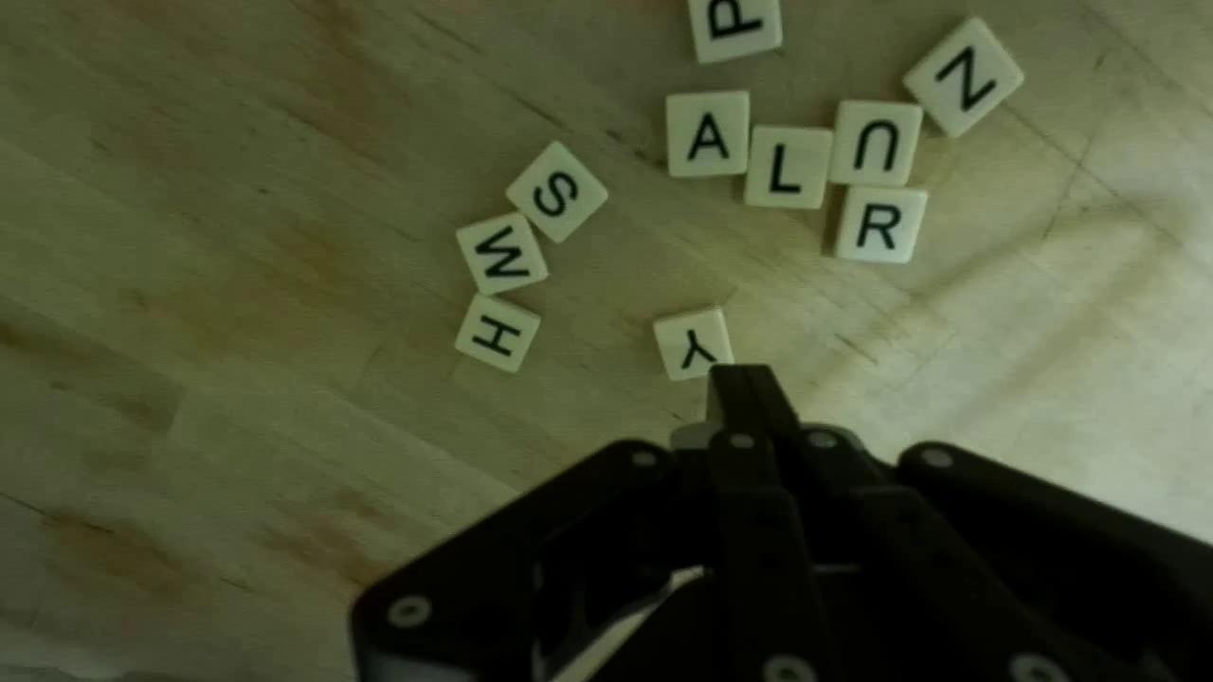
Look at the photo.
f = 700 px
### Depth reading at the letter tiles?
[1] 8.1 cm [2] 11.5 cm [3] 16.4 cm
3

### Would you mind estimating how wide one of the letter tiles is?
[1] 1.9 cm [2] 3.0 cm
1

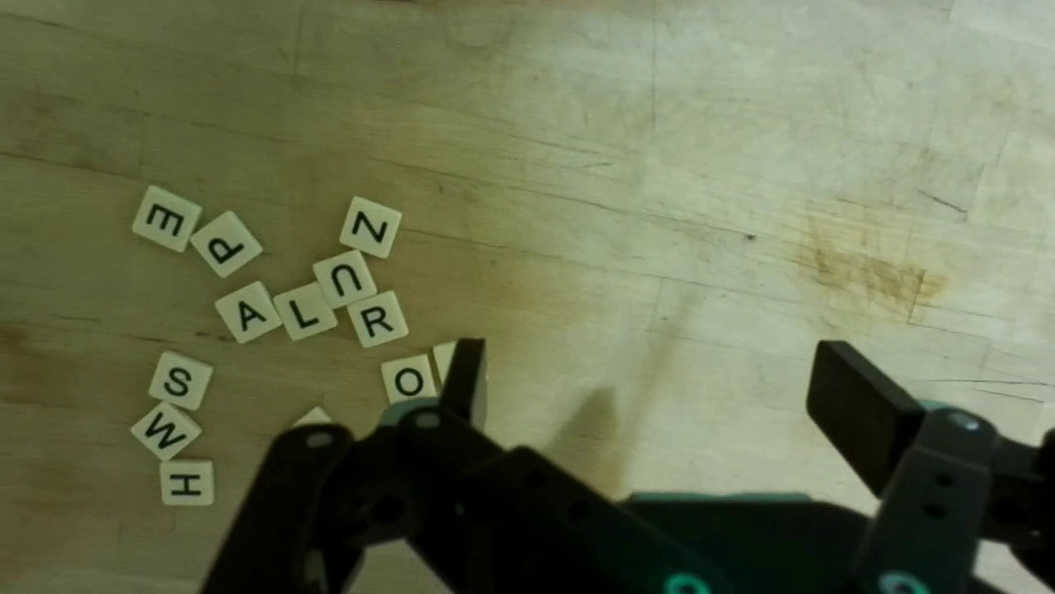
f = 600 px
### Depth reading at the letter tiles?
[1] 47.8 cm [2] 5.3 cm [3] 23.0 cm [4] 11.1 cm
3

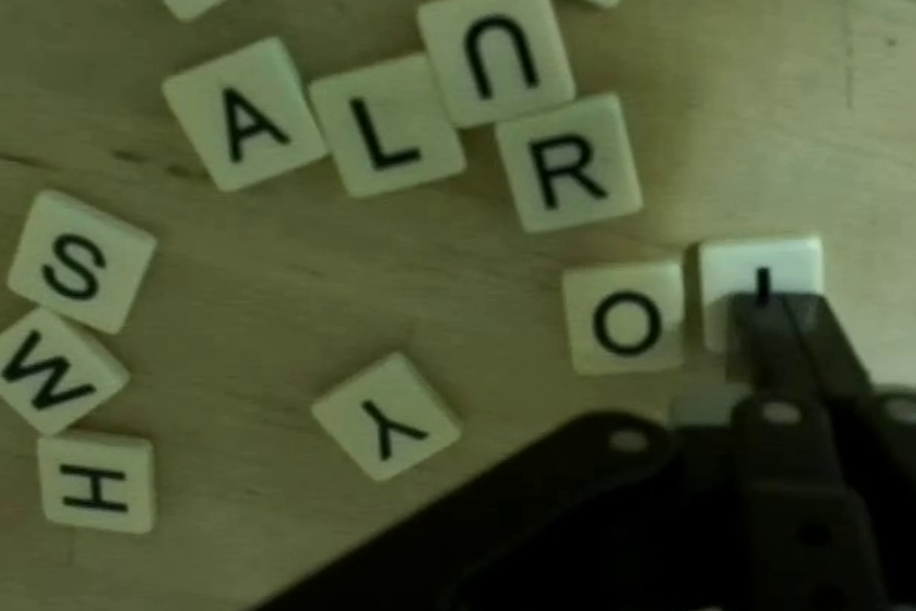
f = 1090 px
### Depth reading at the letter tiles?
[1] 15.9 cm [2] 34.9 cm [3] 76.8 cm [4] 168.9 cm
1

